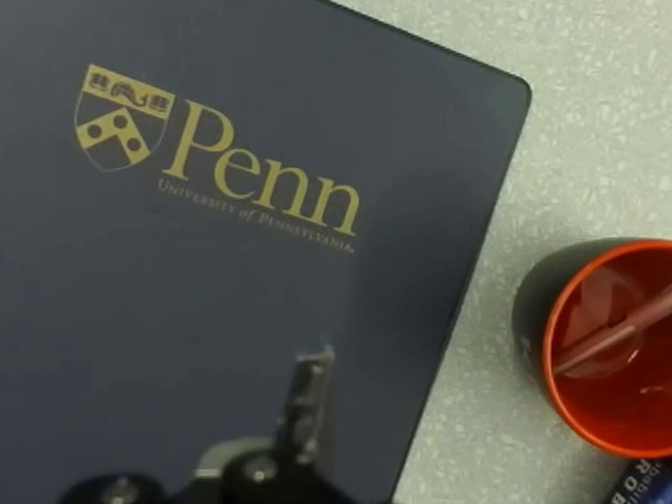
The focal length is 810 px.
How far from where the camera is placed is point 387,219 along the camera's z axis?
1.245ft

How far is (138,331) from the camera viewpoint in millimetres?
372

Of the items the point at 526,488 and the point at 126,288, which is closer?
the point at 126,288

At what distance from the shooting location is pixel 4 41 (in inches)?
13.81

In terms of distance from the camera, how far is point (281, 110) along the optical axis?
1.208 feet

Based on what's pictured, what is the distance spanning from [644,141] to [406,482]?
20.7 cm

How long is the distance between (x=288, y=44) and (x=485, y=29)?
0.095m

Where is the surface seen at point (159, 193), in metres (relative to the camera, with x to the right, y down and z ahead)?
(-0.078, -0.026, 0.366)

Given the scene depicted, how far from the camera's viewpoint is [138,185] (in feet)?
1.194

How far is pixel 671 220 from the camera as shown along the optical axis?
393mm

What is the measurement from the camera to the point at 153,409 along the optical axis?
0.377m

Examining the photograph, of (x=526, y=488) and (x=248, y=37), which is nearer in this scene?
(x=248, y=37)

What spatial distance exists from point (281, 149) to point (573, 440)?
0.206 meters

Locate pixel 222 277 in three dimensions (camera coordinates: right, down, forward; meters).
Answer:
(-0.052, 0.012, 0.373)

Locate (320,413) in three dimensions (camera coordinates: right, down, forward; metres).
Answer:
(-0.003, 0.027, 0.133)

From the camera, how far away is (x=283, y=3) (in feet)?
1.193

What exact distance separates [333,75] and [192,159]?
2.90 inches

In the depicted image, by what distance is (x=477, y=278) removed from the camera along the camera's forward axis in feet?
1.288

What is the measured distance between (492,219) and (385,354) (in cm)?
8.4

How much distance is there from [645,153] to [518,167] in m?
0.064
